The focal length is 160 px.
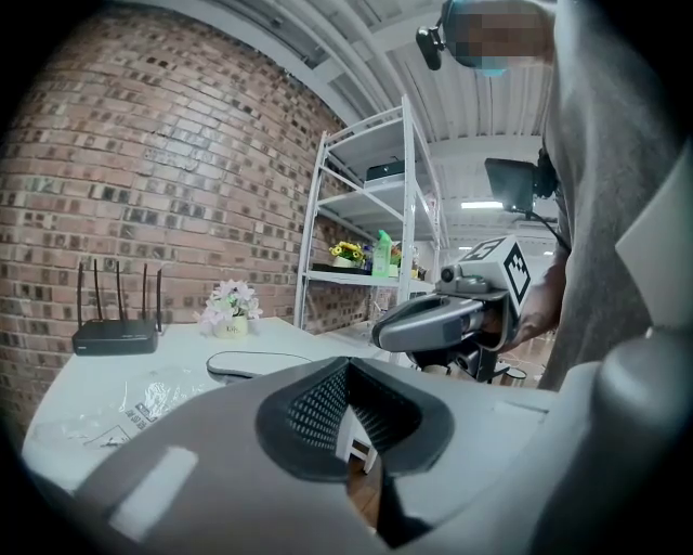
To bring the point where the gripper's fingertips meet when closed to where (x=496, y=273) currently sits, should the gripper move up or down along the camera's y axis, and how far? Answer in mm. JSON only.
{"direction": "up", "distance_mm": 54}

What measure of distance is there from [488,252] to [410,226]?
0.442 metres

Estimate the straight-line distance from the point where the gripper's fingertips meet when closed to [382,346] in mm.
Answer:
33

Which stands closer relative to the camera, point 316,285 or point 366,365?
point 366,365

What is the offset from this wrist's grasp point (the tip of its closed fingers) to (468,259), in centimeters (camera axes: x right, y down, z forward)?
(14.4, -7.2, 6.5)

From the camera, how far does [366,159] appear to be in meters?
1.026

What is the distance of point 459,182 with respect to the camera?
7.944ft

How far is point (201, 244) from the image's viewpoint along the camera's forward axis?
532 mm

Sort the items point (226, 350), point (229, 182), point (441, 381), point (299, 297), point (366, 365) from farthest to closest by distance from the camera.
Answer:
point (299, 297), point (229, 182), point (226, 350), point (366, 365), point (441, 381)

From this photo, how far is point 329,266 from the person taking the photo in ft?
2.839

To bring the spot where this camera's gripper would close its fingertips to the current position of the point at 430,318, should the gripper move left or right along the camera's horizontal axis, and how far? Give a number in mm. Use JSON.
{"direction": "right", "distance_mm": 66}

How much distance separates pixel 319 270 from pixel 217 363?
652mm

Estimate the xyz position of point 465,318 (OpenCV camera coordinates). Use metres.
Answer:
(0.113, 0.041, 0.132)

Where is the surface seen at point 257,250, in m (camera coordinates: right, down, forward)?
(-0.433, -0.116, 0.735)

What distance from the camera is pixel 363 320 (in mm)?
1584

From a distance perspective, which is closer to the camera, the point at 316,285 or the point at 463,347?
the point at 463,347

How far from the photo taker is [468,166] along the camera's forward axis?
1946 millimetres

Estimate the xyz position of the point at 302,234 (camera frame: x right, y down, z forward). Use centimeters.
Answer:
(-26.1, -24.1, 94.9)

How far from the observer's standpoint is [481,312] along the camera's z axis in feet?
0.441

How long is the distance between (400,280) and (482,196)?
366.2cm

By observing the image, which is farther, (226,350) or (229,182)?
(229,182)

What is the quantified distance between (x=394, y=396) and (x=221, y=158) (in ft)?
3.079

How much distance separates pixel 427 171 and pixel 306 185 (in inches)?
33.66

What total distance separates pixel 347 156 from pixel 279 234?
0.753 meters

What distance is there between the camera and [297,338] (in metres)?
0.595

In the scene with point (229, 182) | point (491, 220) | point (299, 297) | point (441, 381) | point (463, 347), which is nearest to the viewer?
point (441, 381)

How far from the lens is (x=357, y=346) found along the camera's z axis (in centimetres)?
93.8
